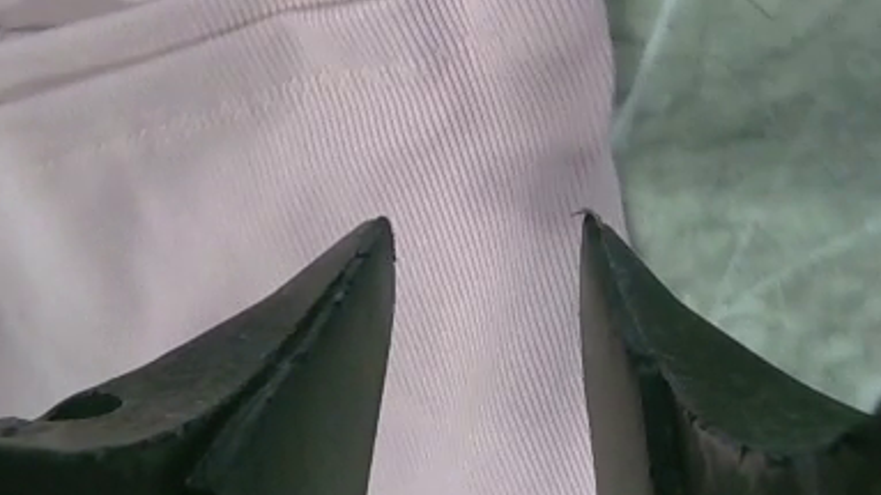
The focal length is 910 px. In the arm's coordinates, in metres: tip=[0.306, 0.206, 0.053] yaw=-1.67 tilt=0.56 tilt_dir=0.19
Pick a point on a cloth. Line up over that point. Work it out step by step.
Cloth: pixel (132, 12)
Where the gripper would land: (522, 166)
Gap right in the image ~ -0.079 m
Gap up in the image ~ 0.029 m
Image right, in the arm's axes = (cos(yaw), sin(yaw)) = (cos(-1.67), sin(-1.67)) = (-0.099, -0.995)
Image up, in the arm's axes = (-sin(yaw), cos(yaw)) = (0.995, -0.099)
Move = gap right * image right + gap up * image up = -0.079 * (-0.099, -0.995) + 0.029 * (0.995, -0.099) = (0.037, 0.076) m
Target = tip + move = (0.306, 0.206) + (0.037, 0.076) = (0.343, 0.282) m
Length of the move = sqrt(0.037**2 + 0.076**2) = 0.085 m
Already lined up (within 0.02 m)? 0.085 >= 0.02, so no
